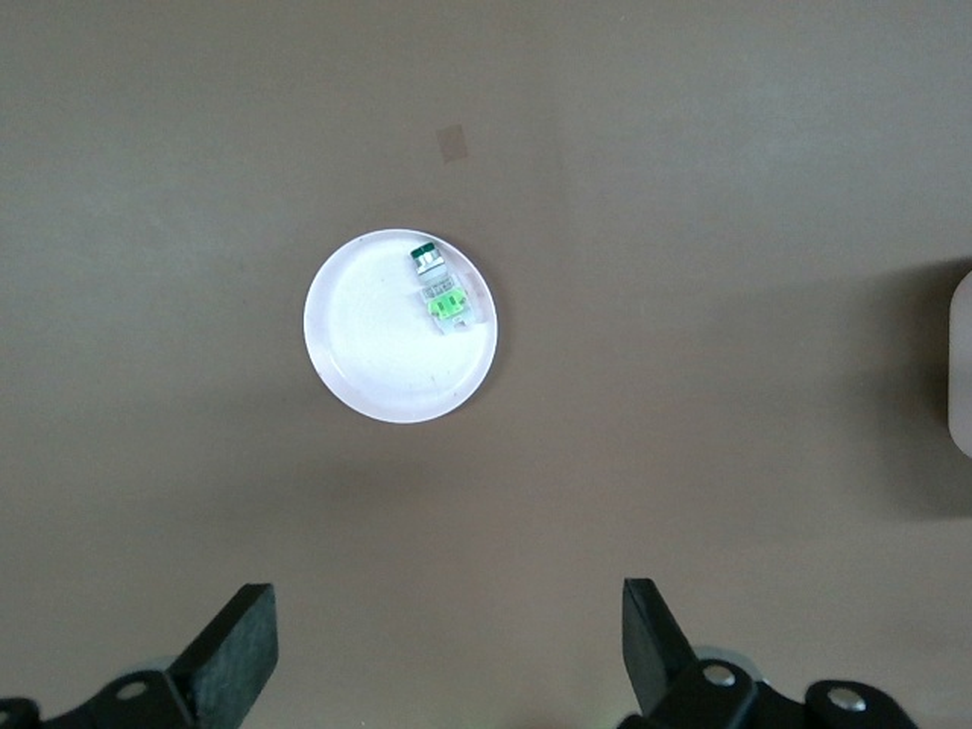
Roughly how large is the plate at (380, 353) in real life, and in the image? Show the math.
Real size ≈ 18.6 cm
Opposite edges: (331, 256), (470, 396)
Size in the image = √((470 − 331)² + (396 − 256)²) = 197 px
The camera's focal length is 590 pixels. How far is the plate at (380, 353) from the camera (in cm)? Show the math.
Distance from the camera = focal length × real size ÷ size in the image = 590 × 18.6 ÷ 197 = 55.7 cm
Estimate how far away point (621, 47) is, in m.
0.513
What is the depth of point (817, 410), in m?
0.570
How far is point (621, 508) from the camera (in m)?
0.600
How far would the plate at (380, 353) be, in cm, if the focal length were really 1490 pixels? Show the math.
Distance from the camera = focal length × real size ÷ size in the image = 1490 × 18.6 ÷ 197 = 140.7 cm
